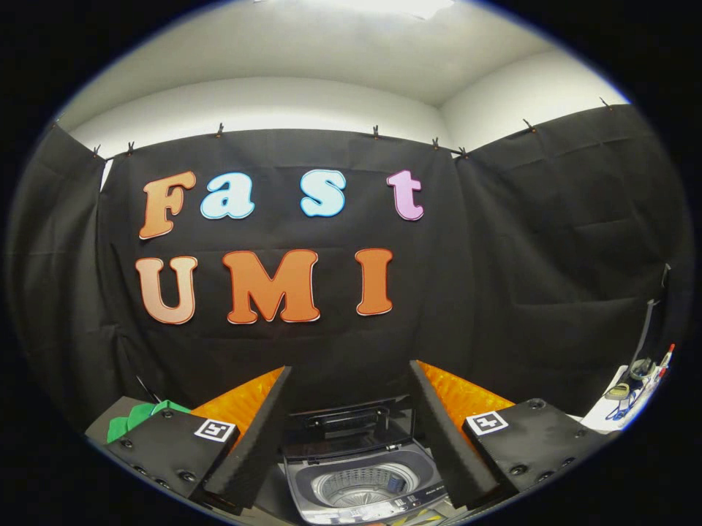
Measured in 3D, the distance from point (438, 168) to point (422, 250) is 24.6 inches.
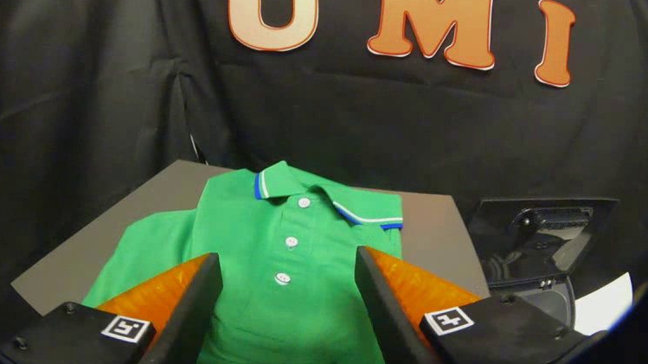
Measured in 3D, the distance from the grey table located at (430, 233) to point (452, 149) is 25.4 inches.
